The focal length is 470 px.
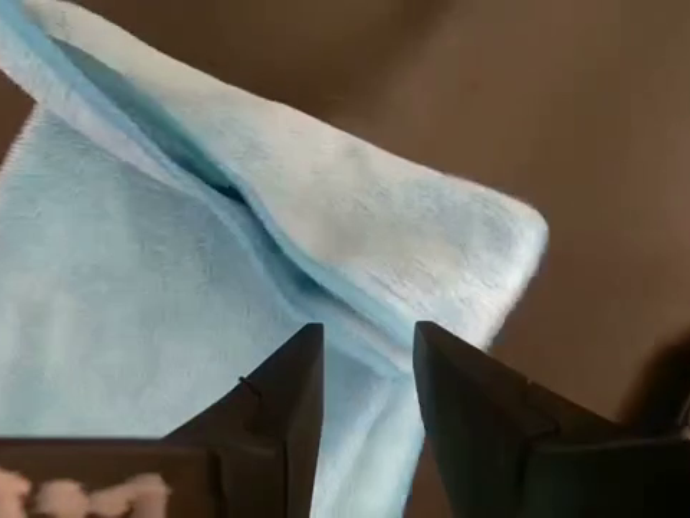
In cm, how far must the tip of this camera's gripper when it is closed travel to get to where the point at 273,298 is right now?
8.9

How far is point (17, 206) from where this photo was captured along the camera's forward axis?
0.563 feet

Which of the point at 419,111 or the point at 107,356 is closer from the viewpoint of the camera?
the point at 107,356

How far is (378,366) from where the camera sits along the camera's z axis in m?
0.201

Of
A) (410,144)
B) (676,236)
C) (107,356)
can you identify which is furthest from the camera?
(676,236)

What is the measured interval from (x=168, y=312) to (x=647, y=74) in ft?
0.971

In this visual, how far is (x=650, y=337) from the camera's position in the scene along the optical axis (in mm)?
257

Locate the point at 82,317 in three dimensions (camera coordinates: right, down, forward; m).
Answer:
(-0.102, 0.023, 0.175)

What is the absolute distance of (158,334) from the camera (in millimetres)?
181

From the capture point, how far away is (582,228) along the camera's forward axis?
0.253 metres

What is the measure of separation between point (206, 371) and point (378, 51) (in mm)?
169

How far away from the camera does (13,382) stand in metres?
0.166

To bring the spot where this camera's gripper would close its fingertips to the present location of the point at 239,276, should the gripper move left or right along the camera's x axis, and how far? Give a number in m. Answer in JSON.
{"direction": "left", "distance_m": 0.049}

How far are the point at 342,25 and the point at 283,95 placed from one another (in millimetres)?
48

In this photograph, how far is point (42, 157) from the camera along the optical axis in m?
0.177

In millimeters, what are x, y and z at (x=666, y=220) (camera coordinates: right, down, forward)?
(181, -22, 271)

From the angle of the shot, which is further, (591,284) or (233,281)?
(591,284)

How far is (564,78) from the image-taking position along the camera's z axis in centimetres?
26.1

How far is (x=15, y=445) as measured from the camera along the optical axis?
0.034 m

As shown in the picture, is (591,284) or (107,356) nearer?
(107,356)

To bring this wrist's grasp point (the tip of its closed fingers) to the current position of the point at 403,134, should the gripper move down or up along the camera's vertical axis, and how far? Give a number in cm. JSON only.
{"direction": "up", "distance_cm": 7.9}

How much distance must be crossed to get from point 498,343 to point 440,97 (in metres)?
0.125

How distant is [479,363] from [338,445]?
0.133 m

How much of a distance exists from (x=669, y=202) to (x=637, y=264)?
4.5cm

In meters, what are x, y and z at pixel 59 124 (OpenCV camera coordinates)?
(-0.115, -0.054, 0.181)

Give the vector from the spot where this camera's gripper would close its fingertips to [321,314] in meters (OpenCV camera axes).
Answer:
(-0.015, 0.003, 0.080)

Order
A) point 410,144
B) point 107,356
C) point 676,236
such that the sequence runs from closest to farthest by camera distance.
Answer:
point 107,356 < point 410,144 < point 676,236
